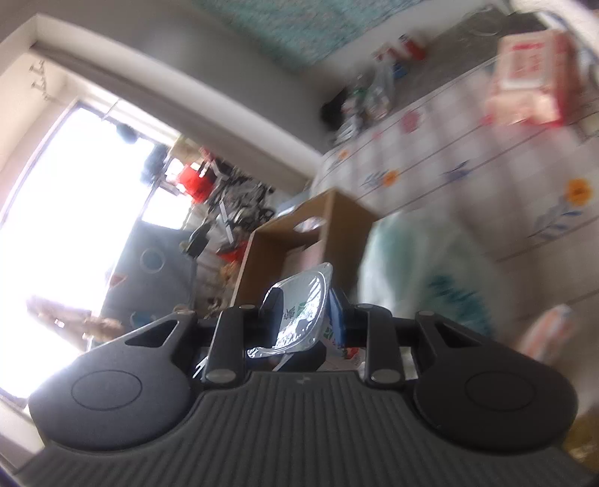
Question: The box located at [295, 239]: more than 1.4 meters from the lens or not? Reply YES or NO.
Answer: NO

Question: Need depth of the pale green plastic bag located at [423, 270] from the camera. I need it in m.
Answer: 0.26 meters

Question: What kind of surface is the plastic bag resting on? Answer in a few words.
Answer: A checked, floral-patterned cloth

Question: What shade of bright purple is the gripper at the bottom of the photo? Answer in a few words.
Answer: It's black, not purple

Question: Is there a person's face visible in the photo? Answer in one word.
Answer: No

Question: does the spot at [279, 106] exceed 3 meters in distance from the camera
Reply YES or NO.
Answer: NO

